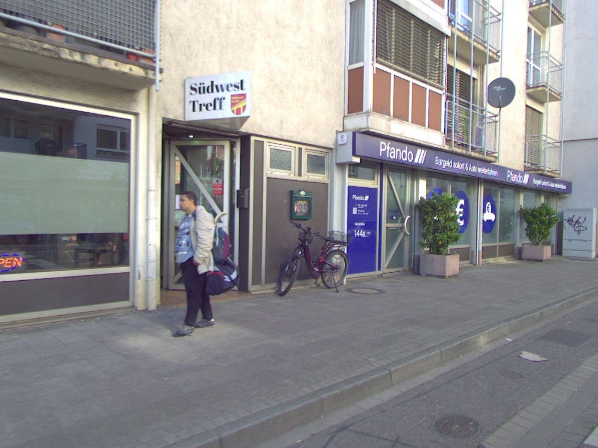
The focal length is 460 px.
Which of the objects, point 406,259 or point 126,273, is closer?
point 126,273

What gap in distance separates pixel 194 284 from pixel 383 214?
6.17 metres

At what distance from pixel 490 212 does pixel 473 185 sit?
1.09 metres

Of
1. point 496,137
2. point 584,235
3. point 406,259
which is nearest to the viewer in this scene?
point 406,259

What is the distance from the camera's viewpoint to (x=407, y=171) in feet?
36.6

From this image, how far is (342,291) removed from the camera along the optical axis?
8232 millimetres

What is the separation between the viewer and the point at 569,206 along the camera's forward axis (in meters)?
19.0

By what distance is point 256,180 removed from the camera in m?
7.66

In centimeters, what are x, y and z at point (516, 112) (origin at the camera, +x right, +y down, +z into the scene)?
(722, -359, 1592)

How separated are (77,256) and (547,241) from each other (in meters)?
17.7

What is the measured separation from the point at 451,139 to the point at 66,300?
9233mm

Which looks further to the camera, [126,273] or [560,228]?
[560,228]

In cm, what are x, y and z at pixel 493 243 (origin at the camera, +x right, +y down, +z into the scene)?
(609, 60, 1497)

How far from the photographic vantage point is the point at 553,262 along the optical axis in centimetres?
1481

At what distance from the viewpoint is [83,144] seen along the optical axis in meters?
7.62

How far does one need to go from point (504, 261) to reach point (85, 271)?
12.6 meters

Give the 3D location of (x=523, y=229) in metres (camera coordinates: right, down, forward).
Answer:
(7.76, 0.17, 16.58)

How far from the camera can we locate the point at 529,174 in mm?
15450

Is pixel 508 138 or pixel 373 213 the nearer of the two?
pixel 373 213

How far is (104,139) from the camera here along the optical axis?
805 centimetres

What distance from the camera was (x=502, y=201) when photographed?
15255mm

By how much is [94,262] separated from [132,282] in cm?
114

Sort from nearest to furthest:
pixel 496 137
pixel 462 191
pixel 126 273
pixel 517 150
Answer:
pixel 126 273 → pixel 462 191 → pixel 496 137 → pixel 517 150
